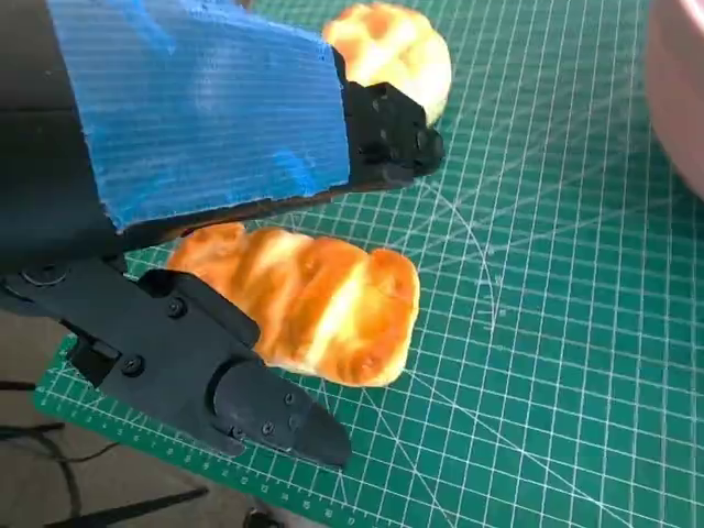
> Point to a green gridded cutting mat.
(550, 385)
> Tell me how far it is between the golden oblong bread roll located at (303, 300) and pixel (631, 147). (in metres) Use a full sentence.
As the crow flies, the golden oblong bread roll located at (303, 300) to pixel (631, 147) is 0.186m.
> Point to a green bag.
There isn't a green bag in this view.
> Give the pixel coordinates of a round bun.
(398, 66)
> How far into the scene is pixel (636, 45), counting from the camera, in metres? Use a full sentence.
The z-distance from the camera to pixel (636, 45) is 0.247m.
